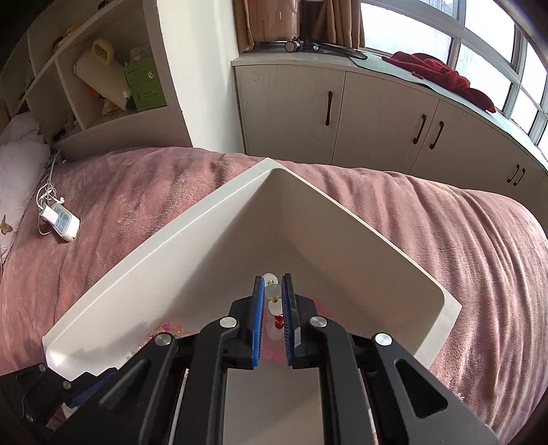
(1) I need to know: is the spot at pixel (215, 222) over 0.1 meters from the camera?
[A] Yes [B] No
Solution: A
(2) how far is the spot at pixel (106, 137) from the spot at pixel (215, 222) in real life
[A] 1.07 meters [B] 0.53 meters
Solution: B
(3) So which is further, the spot at pixel (227, 289) or the spot at pixel (424, 365)?
[A] the spot at pixel (424, 365) [B] the spot at pixel (227, 289)
Solution: B
(4) The spot at pixel (130, 188) and the spot at pixel (106, 137): which of them is farther from the lens?
[A] the spot at pixel (106, 137) [B] the spot at pixel (130, 188)
Solution: A
(5) What is the depth value of the spot at pixel (445, 173)?
[A] 0.67 meters [B] 2.69 meters [C] 1.35 meters
Solution: A
